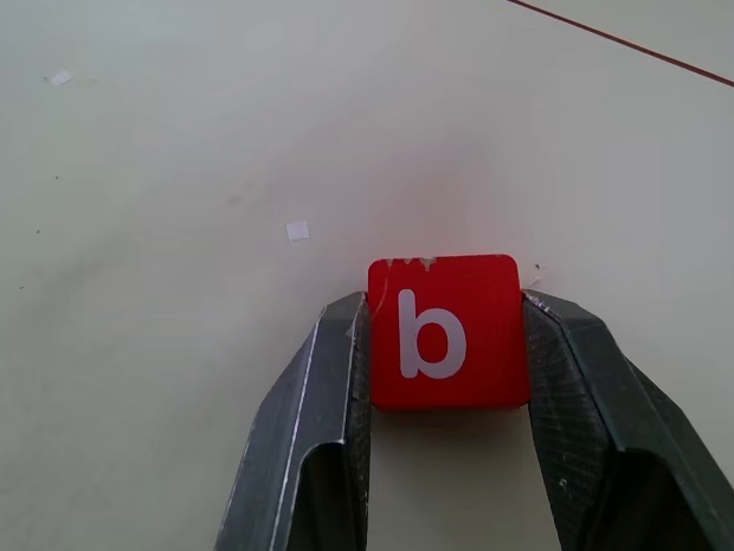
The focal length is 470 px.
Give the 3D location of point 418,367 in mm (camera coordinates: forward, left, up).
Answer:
(93, -10, -18)

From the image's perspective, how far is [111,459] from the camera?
0.09 metres

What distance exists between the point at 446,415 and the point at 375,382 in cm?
1.6

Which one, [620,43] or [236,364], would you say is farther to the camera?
[620,43]

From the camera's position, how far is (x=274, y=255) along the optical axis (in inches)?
4.23

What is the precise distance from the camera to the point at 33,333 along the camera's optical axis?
102 millimetres

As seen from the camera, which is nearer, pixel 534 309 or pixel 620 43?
pixel 534 309

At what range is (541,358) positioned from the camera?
0.08 meters

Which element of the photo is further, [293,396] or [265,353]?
[265,353]

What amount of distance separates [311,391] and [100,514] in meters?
0.05

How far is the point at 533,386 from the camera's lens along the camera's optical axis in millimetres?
88

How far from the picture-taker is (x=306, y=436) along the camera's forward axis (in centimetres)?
6.2

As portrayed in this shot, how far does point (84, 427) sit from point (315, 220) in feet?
0.21

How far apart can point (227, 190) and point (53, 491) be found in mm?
74

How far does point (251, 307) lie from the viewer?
0.10 m

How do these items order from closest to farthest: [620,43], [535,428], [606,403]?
[606,403], [535,428], [620,43]

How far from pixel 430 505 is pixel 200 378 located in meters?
0.05

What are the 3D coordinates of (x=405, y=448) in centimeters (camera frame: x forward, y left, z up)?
(9.0, -0.7, -3.3)

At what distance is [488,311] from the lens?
0.10m

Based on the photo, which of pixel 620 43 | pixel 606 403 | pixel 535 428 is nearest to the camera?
pixel 606 403

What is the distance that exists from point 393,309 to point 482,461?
34 millimetres

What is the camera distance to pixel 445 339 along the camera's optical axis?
0.09m

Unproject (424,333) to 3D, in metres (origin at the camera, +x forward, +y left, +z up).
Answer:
(0.095, -0.012, -0.012)
